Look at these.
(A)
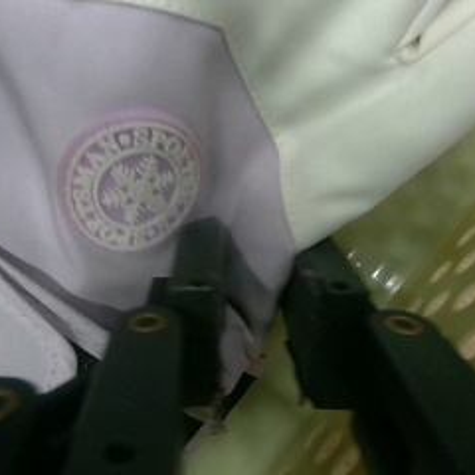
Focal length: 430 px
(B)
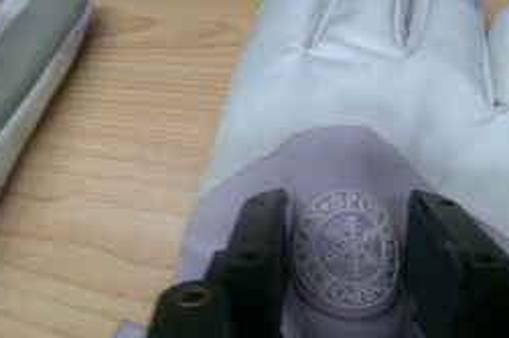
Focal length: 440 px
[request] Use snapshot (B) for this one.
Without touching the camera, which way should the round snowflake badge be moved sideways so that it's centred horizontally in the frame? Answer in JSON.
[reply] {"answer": "left"}
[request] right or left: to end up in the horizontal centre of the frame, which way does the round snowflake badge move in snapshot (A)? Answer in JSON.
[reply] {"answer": "right"}
